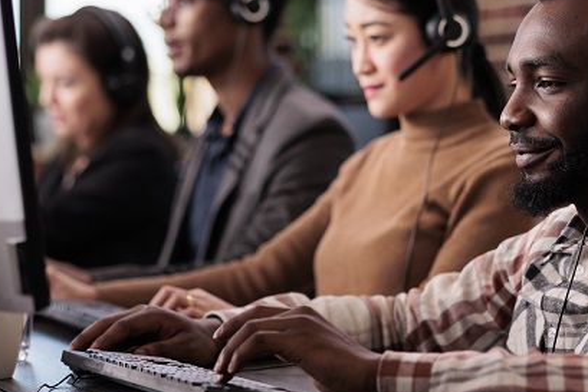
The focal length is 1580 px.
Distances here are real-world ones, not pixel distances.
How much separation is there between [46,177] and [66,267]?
1.09 meters

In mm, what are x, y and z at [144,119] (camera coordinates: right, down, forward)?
(-335, -171, 3528)

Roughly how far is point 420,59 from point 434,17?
0.25 ft

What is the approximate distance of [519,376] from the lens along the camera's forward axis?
52.5 inches

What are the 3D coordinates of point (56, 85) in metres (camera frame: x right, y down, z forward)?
(-0.53, -0.25, 3.53)

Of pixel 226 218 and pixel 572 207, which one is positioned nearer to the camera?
pixel 572 207

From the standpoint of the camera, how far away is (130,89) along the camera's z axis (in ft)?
11.5

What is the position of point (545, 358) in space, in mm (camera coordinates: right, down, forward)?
(212, 137, 1346)

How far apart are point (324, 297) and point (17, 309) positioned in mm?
659

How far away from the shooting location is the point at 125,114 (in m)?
3.52

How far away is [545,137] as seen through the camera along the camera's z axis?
1642 millimetres

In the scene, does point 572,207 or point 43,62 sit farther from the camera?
point 43,62

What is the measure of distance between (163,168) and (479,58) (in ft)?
3.51

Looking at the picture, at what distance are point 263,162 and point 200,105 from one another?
2.36 meters

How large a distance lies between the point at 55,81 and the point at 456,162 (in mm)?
1392

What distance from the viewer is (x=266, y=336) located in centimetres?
140

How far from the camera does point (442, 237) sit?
2.36 m

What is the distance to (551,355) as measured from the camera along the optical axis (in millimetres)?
1362

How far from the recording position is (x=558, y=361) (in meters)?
1.34

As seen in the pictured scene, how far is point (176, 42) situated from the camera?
3135 mm

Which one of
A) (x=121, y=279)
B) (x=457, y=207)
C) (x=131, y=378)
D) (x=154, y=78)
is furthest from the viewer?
(x=154, y=78)

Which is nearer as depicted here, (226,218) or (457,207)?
(457,207)

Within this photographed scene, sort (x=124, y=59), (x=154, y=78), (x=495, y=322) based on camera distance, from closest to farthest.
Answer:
(x=495, y=322)
(x=124, y=59)
(x=154, y=78)
